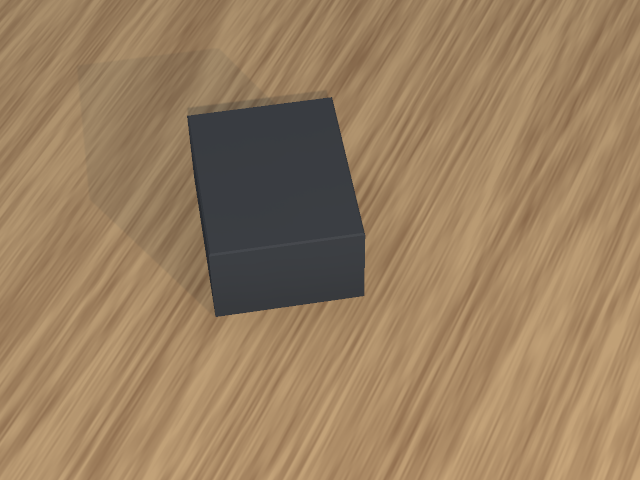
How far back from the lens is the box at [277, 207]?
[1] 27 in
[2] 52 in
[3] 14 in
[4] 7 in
1
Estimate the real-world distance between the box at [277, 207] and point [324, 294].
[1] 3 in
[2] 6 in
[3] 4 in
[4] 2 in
4
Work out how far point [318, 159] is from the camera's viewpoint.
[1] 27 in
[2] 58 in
1
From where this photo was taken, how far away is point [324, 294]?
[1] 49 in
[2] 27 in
2
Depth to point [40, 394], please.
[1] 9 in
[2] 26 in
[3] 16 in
2
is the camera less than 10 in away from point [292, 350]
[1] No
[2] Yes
1
